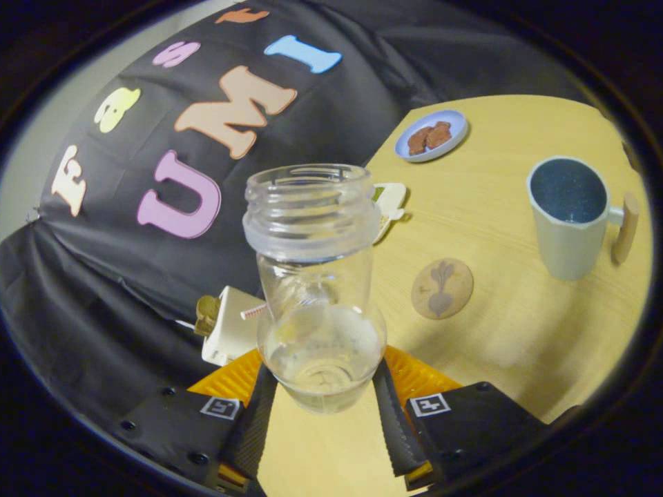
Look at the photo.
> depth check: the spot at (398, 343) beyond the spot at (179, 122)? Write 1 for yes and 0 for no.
0
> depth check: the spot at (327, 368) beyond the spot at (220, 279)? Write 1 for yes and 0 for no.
0
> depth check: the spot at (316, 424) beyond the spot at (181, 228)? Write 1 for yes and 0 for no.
0
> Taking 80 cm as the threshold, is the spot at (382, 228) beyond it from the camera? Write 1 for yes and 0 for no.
0
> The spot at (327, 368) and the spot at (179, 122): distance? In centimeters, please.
Around 77.8 cm
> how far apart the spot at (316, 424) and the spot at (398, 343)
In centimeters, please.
Around 19.1 cm
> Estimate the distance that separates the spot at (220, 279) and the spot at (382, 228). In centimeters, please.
Around 58.4 cm
